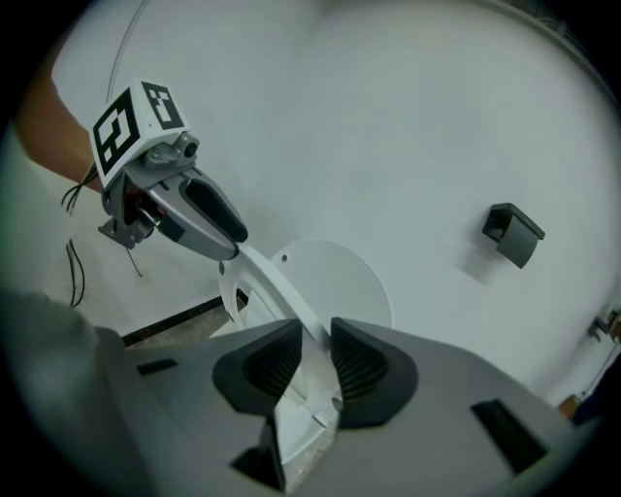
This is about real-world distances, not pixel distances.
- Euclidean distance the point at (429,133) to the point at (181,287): 132.4 cm
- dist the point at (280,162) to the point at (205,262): 69.4 cm
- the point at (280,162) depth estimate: 65.1 cm
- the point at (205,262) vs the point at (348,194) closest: The point at (348,194)
